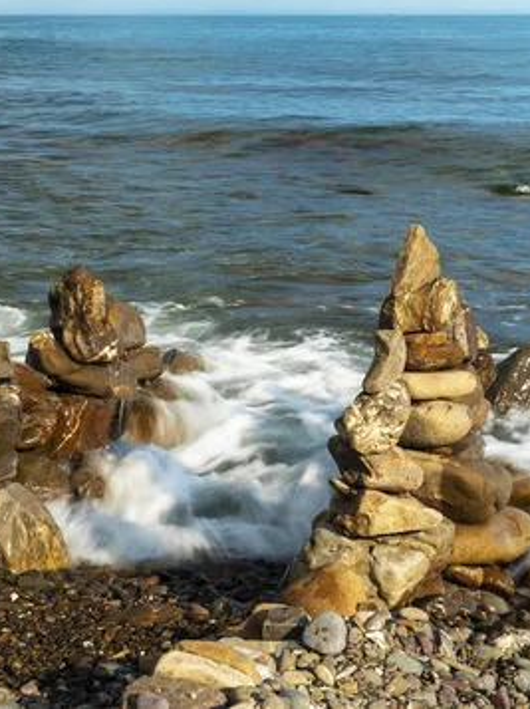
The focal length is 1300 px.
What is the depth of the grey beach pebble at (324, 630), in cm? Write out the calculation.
Edges: (301, 633), (347, 633)
Actual span ≈ 27.9 cm
Apparent span = 347 - 301 = 46 px
Depth = focal length · actual span / apparent span = 1300 · 27.9 / 46 = 788.5 cm
